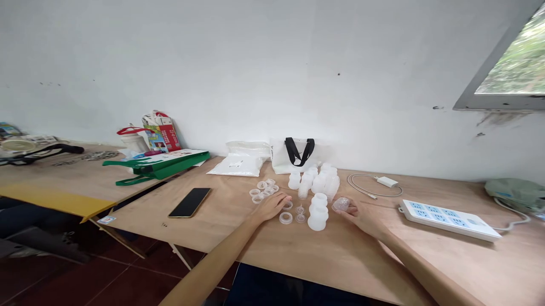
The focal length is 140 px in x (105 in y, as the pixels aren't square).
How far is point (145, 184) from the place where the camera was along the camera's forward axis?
638 millimetres

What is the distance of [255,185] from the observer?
62.8 centimetres

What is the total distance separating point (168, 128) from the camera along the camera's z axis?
853 mm

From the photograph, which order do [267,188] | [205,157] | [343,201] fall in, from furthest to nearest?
[205,157]
[267,188]
[343,201]

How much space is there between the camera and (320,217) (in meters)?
0.385

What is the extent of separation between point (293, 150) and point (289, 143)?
0.045 metres

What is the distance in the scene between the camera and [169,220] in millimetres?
445

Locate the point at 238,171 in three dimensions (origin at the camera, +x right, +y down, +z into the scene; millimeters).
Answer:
(-191, 114, 681)

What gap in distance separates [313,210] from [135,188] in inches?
30.14

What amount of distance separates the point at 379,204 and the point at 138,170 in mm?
1145

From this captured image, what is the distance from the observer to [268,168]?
0.791m

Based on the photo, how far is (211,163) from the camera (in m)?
0.828

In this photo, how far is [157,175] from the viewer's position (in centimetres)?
64.2

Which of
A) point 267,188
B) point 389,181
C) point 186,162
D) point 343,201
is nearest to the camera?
point 343,201

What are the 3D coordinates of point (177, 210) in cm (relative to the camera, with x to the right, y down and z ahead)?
(-34.6, 26.1, 47.7)

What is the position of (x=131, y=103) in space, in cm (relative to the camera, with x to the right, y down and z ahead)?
(-103.7, -48.2, 97.3)

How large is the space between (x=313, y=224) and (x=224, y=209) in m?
0.306

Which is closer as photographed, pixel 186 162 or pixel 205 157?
pixel 186 162

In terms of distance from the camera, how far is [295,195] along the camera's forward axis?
21.51 inches

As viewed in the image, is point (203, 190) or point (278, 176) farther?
point (278, 176)

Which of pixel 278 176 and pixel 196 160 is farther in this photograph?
pixel 196 160

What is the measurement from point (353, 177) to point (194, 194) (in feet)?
2.459

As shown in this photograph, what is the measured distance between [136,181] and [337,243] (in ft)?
2.954
